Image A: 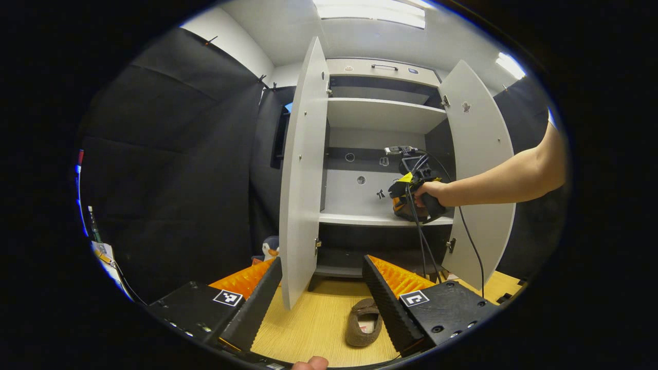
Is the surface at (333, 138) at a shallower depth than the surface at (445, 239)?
no
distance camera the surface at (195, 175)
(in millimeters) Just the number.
567
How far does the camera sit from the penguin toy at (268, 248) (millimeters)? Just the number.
487
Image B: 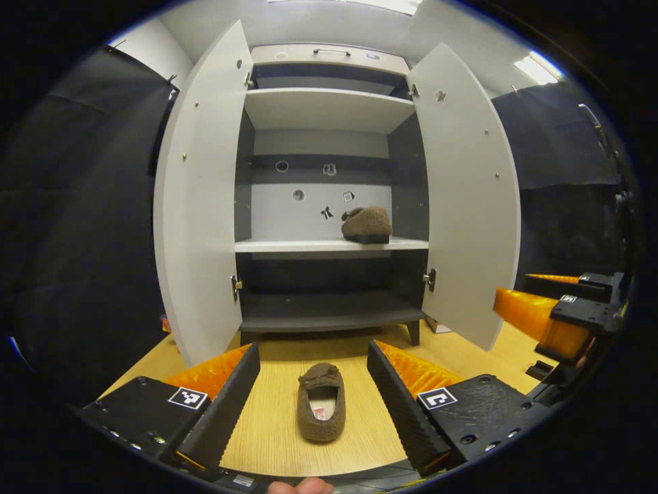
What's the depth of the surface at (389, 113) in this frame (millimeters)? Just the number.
534
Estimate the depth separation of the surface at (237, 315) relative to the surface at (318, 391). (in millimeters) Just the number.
109
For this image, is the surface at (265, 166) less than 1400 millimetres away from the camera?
yes
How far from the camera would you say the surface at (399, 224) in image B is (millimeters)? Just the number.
668
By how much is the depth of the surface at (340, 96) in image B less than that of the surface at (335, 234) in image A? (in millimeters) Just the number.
231
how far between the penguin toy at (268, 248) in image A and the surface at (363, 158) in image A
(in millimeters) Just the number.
564
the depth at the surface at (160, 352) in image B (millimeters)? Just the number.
395
